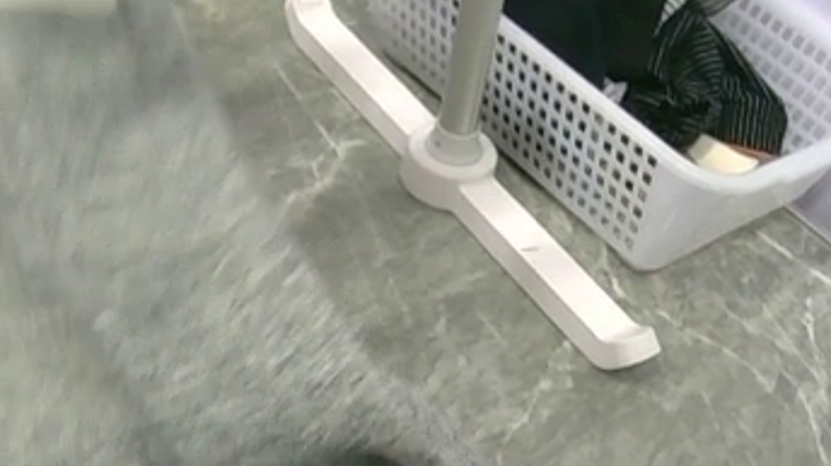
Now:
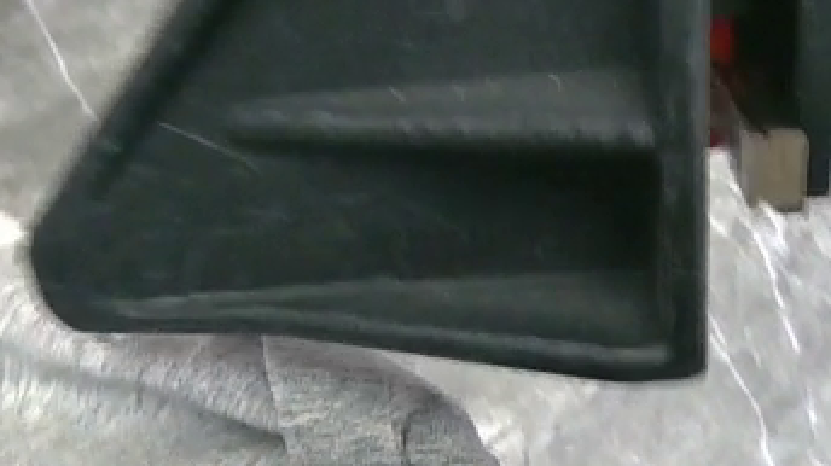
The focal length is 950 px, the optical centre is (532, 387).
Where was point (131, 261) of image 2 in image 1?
moved
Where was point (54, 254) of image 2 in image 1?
moved
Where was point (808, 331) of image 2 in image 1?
out of view
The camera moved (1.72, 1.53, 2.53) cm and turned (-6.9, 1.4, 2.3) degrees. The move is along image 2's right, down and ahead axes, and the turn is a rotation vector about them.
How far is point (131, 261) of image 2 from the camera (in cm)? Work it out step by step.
Same point in image 1: it moved, so can't triangulate
Depth ≈ 10.9 cm
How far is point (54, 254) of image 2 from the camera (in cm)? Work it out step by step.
Same point in image 1: it moved, so can't triangulate
Depth ≈ 10.9 cm
